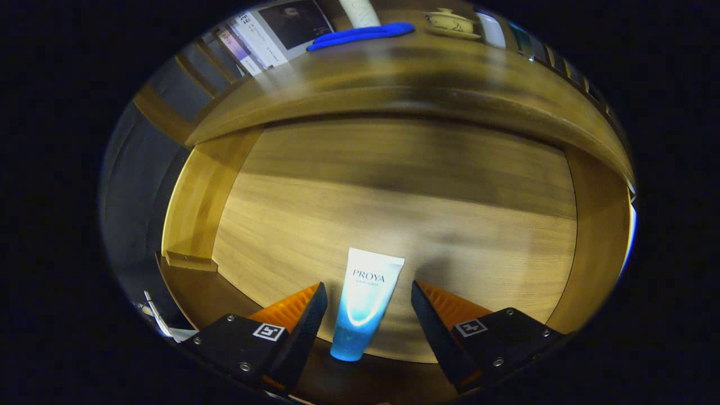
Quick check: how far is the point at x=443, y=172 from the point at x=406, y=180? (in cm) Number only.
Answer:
3.6
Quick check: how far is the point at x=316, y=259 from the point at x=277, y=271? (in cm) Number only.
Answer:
5.4
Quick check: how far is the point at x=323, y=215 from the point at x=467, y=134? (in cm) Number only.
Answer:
18.0
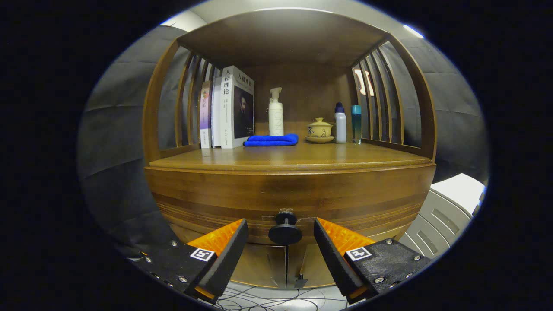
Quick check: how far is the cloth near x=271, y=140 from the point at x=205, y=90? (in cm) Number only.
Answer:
26.6
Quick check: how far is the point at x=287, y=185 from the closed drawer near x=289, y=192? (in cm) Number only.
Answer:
1.1
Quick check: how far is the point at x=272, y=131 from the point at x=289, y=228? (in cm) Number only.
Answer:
32.5
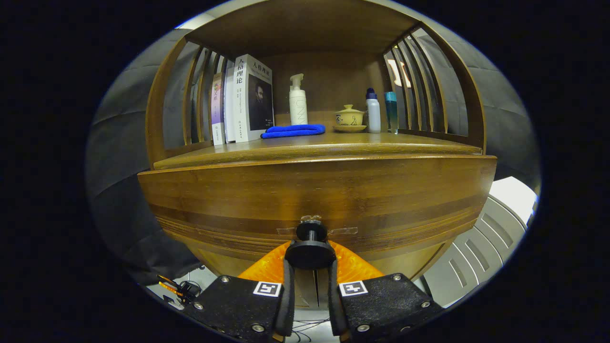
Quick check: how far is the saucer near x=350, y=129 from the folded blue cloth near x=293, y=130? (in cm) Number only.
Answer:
13.2
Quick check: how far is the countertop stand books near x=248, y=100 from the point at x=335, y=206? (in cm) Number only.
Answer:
31.6
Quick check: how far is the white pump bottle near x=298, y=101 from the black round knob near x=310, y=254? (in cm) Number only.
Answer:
37.1
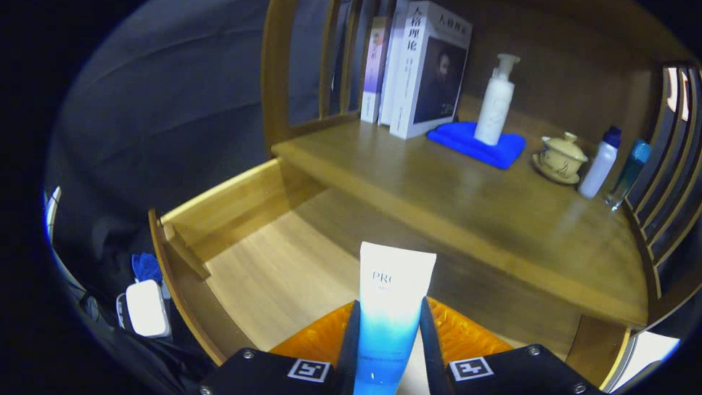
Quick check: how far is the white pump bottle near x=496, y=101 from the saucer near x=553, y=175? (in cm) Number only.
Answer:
15.5
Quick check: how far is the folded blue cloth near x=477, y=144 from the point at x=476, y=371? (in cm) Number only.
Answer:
32.7
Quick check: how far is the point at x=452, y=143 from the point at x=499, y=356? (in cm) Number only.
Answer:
32.8
